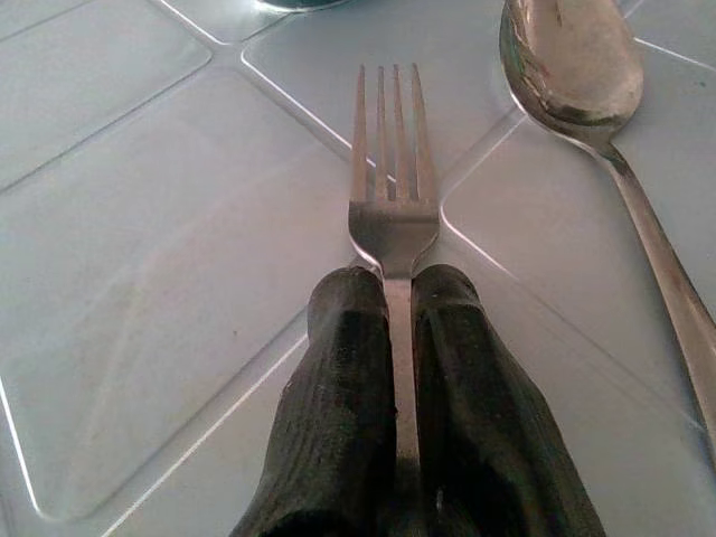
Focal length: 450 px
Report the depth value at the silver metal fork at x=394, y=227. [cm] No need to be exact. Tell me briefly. The silver metal fork at x=394, y=227 sits 12 cm from the camera.
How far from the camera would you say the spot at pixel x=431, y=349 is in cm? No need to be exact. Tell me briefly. The z-distance from the camera to the spot at pixel x=431, y=349 is 7 cm.
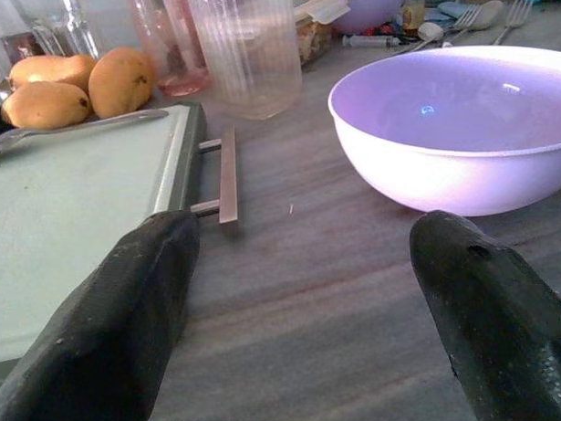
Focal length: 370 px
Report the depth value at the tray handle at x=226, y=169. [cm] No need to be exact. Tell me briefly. The tray handle at x=226, y=169 sits 26 cm from the camera.
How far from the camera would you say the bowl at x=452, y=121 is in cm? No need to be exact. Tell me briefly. The z-distance from the camera to the bowl at x=452, y=121 is 24 cm.
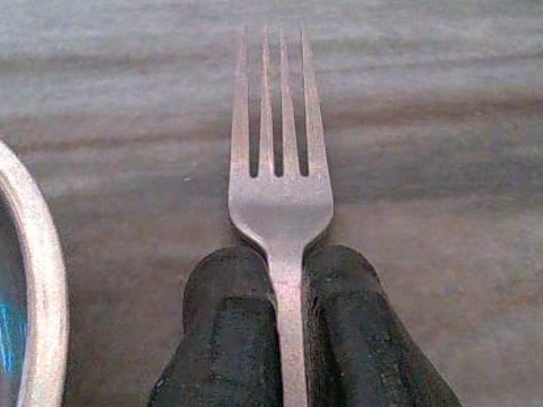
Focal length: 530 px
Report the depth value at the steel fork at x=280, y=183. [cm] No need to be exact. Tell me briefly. The steel fork at x=280, y=183 sits 12 cm from the camera.
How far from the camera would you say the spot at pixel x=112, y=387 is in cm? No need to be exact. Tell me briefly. The z-distance from the camera to the spot at pixel x=112, y=387 is 9 cm.
